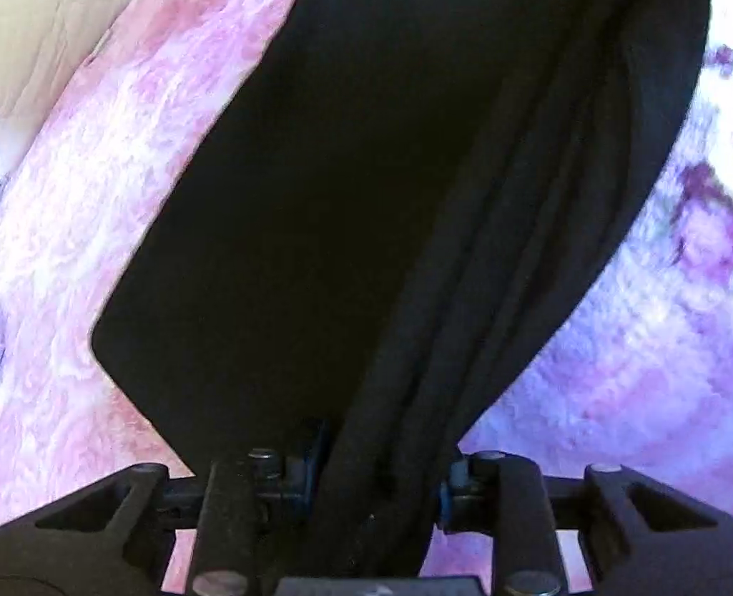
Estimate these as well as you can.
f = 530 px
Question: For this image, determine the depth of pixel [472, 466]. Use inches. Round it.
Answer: 4 inches.

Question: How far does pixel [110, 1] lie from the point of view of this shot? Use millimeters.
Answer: 666 millimeters.

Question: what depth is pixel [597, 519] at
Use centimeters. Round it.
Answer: 8 centimeters.

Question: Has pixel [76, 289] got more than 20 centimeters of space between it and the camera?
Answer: Yep.

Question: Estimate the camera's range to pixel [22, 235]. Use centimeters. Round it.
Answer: 64 centimeters.

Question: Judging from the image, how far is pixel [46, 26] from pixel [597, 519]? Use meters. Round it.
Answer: 0.91 meters.

